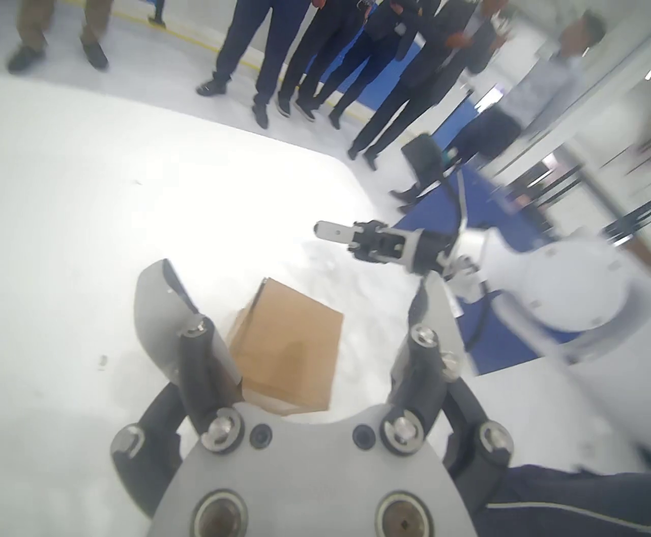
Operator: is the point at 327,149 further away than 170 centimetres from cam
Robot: Yes.
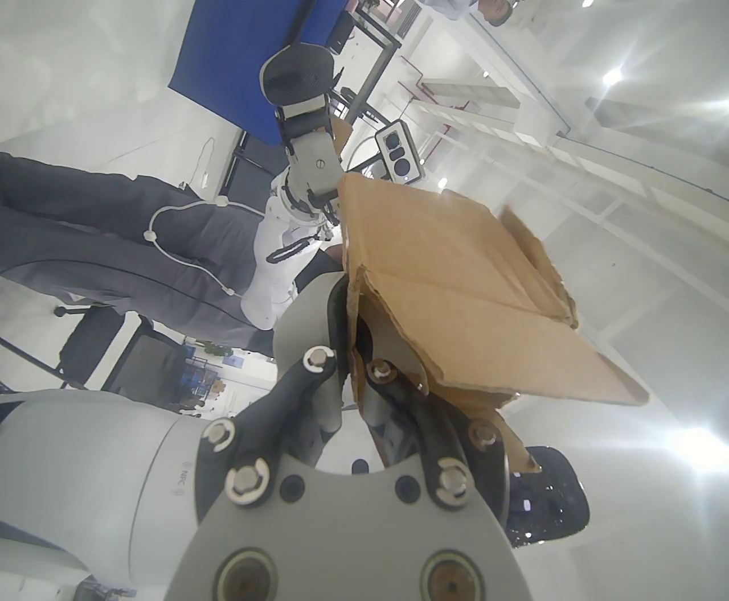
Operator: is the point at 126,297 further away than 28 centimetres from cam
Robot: Yes.
